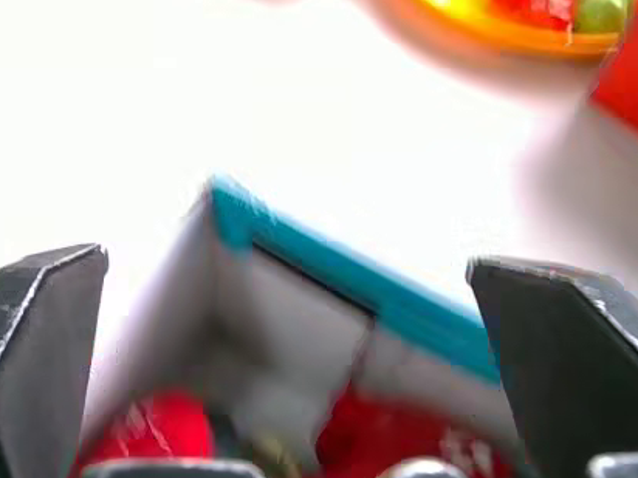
Kindly provide the distance between the surface at x=612, y=379 and the surface at x=550, y=118. 31.0 cm
Can you tell if the surface at x=279, y=8 is closer to the camera than the surface at x=456, y=457? True or false? False
Tell me how much more distant the surface at x=550, y=118 is than the surface at x=569, y=283. 27.6 cm
depth of the surface at x=612, y=379 7.0 cm
